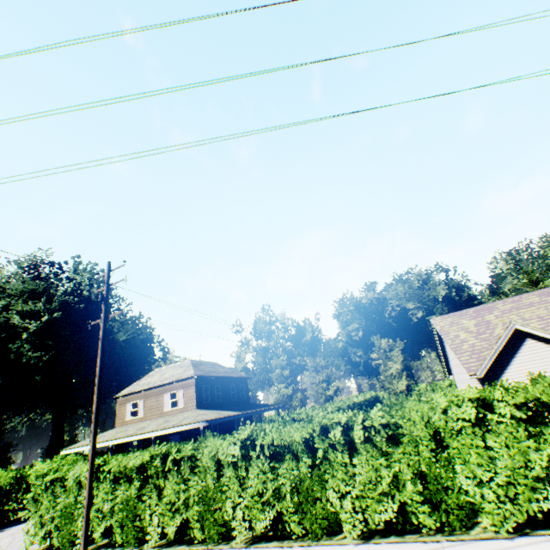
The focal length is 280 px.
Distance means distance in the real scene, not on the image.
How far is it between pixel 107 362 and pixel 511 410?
182 feet

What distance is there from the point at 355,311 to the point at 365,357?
8.60 m

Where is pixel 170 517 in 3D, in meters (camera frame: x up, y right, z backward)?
(-8.74, -3.76, -9.90)

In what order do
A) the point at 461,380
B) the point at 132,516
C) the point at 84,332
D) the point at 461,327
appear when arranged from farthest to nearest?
the point at 84,332
the point at 461,380
the point at 461,327
the point at 132,516

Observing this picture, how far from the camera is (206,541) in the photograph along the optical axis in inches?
387

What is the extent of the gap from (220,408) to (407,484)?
22469 millimetres

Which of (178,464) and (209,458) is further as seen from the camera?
(178,464)

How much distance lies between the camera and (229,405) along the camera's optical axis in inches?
1168

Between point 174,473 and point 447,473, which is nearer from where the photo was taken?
point 447,473

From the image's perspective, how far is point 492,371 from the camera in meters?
15.5

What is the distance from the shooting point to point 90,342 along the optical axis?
4922 centimetres

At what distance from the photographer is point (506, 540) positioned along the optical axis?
6.38m

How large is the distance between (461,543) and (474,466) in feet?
5.67

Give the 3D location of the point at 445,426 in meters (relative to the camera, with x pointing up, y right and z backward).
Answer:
(-4.24, 4.77, -7.69)

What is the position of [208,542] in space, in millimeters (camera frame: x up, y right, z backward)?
(-8837, -2199, -9078)

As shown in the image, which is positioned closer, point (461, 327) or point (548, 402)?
point (548, 402)

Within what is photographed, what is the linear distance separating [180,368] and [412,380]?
24.0 m

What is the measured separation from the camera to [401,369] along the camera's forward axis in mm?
29094

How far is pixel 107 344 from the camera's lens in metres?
46.5

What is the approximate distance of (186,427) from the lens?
70.4ft

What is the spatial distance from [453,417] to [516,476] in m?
1.64

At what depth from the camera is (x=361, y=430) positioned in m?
8.20

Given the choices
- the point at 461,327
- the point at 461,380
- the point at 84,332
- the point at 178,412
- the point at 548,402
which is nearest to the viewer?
the point at 548,402
